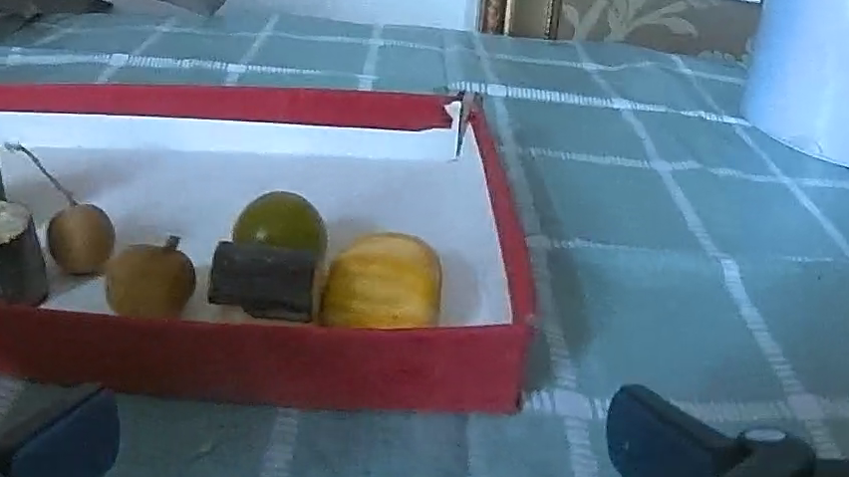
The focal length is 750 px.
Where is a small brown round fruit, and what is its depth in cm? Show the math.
Pixel: (83, 231)
Edges: (81, 203), (81, 274)
Size in pixels = 274 - 203 = 71 px
Actual size ≈ 2.7 cm
Depth = focal length × actual size / size in pixels = 750 × 2.7 / 71 = 28.5 cm
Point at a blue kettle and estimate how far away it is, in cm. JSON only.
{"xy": [846, 79], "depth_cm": 42.8}
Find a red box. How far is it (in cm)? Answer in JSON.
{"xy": [453, 366], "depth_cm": 20.7}
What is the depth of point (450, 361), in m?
0.207
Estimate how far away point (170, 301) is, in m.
0.241
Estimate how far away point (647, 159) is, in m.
0.417
